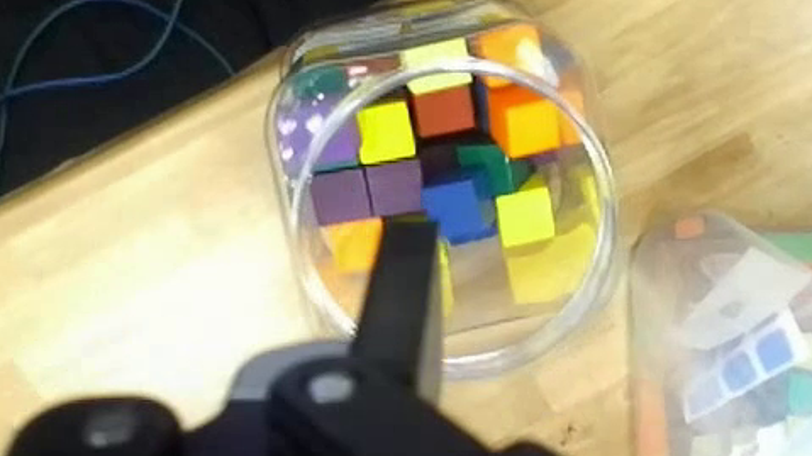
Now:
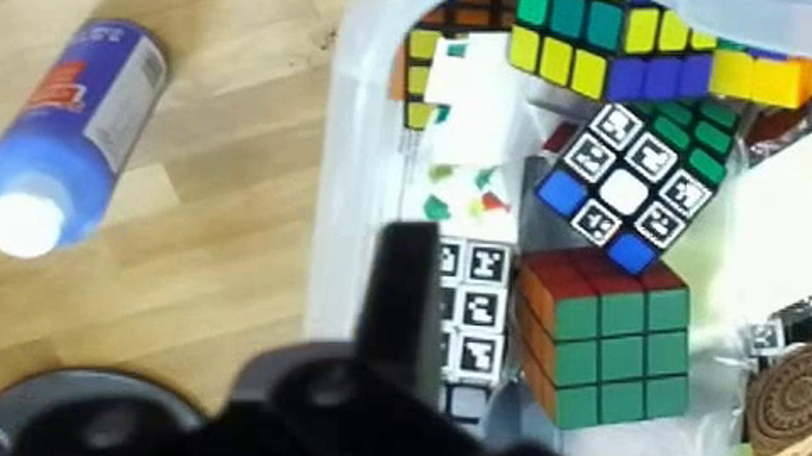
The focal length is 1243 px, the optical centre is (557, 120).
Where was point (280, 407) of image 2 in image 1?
on the gripper
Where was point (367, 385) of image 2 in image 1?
on the gripper
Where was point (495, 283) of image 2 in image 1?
out of view
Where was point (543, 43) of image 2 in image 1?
out of view
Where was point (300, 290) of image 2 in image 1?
out of view
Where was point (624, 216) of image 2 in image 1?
out of view
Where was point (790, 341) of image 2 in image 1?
out of view
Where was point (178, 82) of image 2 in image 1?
out of view
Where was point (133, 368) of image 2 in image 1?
out of view
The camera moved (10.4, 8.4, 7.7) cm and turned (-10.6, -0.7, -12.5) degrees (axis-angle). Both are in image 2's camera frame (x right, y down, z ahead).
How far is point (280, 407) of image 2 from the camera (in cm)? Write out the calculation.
In image 1: it moves with the camera, so can't triangulate
Depth ≈ 11.3 cm
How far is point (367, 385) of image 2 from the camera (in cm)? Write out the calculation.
In image 1: it moves with the camera, so can't triangulate
Depth ≈ 11.6 cm
